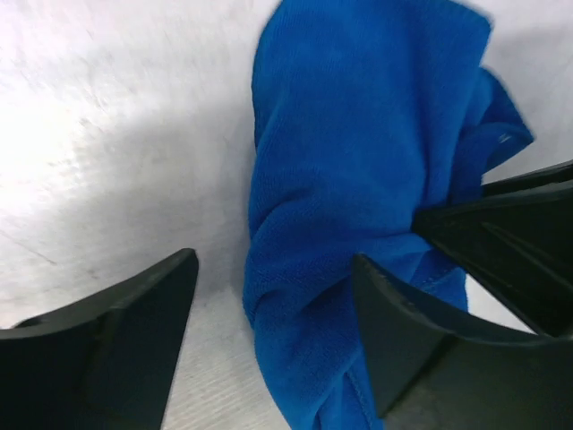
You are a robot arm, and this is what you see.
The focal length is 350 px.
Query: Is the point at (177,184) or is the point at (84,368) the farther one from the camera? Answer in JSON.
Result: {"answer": "point at (177,184)"}
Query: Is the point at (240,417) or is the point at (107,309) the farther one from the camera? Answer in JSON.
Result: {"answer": "point at (240,417)"}
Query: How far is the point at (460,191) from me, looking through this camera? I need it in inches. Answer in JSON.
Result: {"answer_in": 8}
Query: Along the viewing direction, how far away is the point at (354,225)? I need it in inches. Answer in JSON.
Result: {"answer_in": 7}
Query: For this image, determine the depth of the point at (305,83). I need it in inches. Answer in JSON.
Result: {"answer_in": 7}
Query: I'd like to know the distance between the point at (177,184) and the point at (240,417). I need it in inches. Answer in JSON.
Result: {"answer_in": 5}
